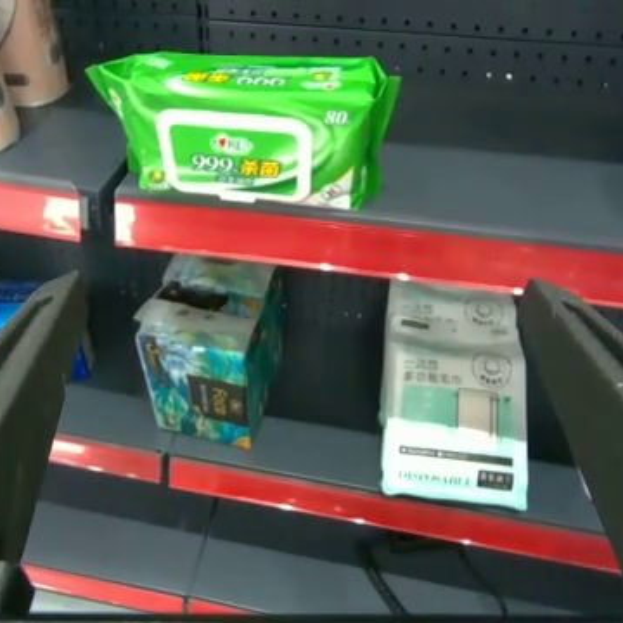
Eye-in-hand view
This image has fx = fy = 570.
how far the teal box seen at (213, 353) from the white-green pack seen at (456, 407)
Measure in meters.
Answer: 0.307 m
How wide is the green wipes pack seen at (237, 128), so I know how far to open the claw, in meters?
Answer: 0.105 m
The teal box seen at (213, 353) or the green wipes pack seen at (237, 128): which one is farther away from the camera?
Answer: the teal box
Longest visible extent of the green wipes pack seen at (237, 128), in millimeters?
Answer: 194 mm
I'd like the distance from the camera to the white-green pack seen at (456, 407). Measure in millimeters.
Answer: 697 mm
